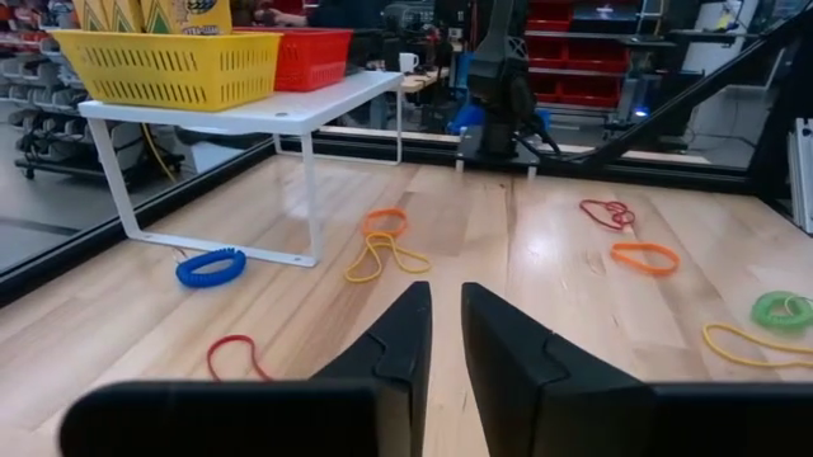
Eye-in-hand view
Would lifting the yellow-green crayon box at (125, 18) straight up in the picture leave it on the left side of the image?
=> yes
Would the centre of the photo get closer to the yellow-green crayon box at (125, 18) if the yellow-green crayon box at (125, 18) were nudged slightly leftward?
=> no
